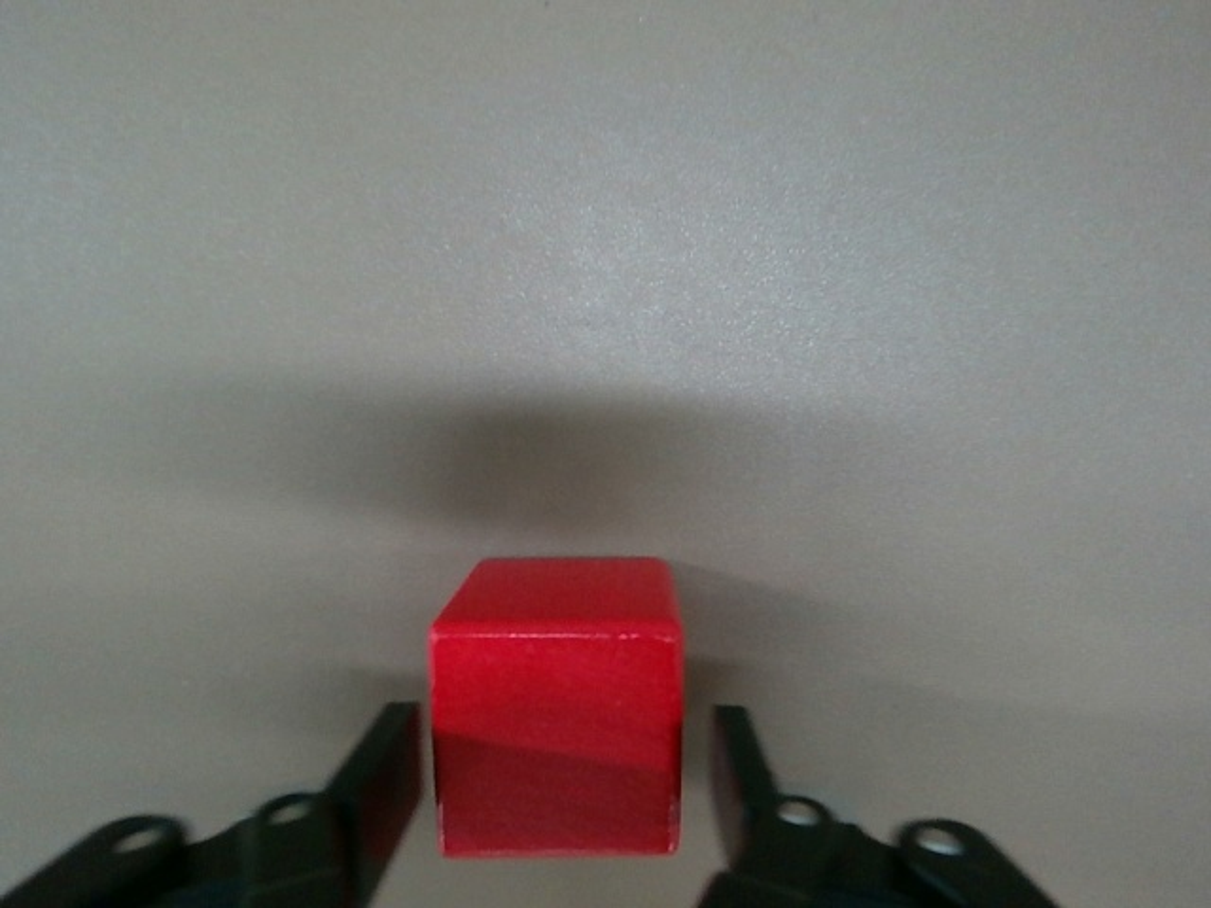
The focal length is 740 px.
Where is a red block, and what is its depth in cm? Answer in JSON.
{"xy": [553, 651], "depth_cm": 13.4}
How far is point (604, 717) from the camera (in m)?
0.136
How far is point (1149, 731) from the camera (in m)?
0.185
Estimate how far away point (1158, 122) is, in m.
0.163
